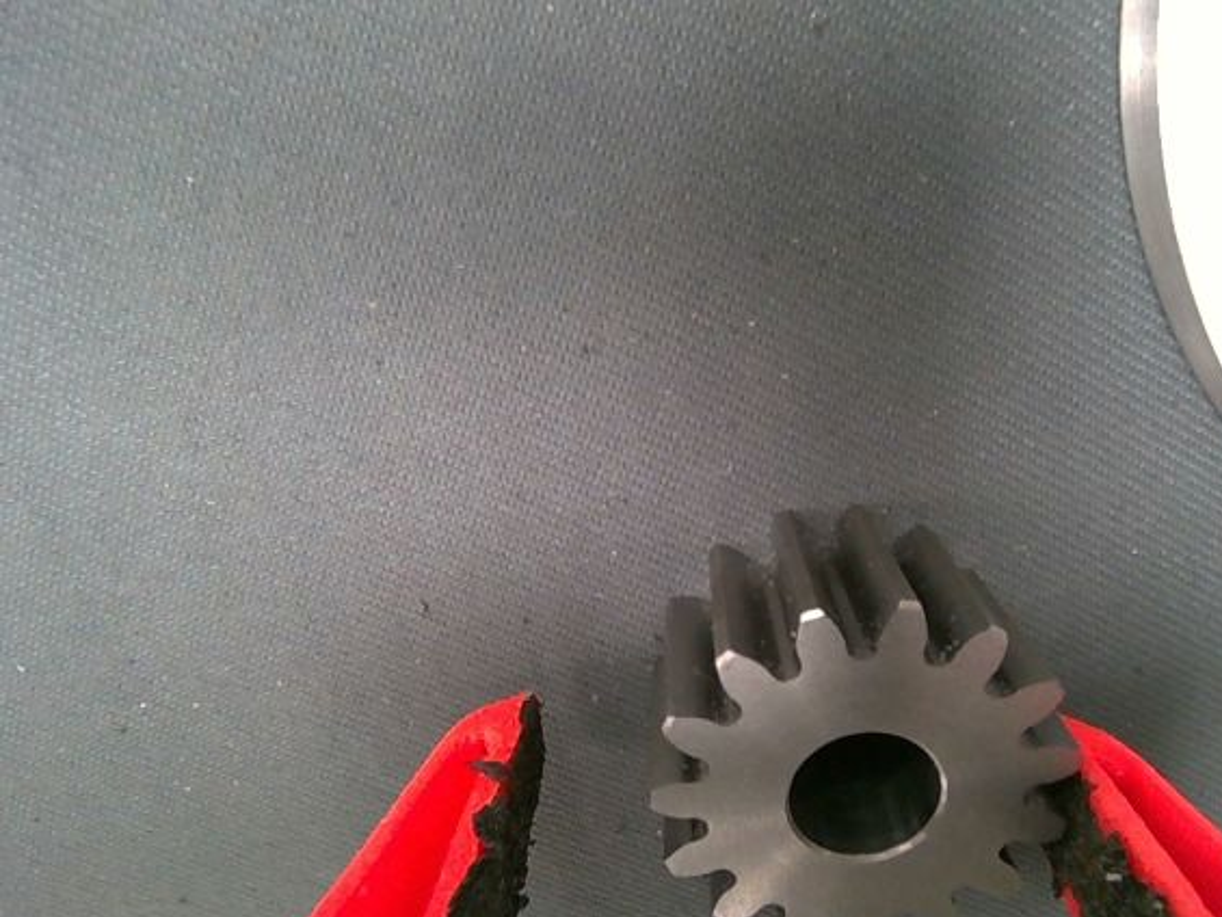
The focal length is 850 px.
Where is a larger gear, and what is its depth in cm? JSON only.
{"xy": [825, 788], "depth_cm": 9.2}
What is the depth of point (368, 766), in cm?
11.0
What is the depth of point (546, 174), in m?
0.085
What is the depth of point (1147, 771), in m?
0.082
